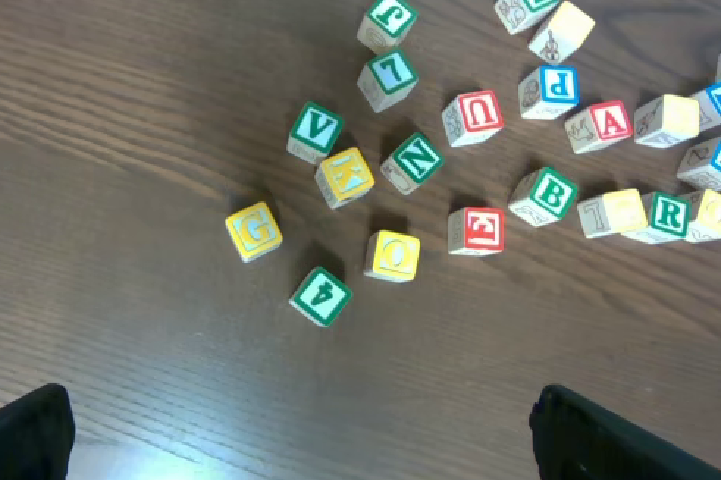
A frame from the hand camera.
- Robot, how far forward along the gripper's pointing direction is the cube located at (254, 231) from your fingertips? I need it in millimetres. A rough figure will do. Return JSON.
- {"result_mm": 220}
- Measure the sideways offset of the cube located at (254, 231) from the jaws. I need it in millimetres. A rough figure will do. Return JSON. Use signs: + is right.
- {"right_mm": -29}
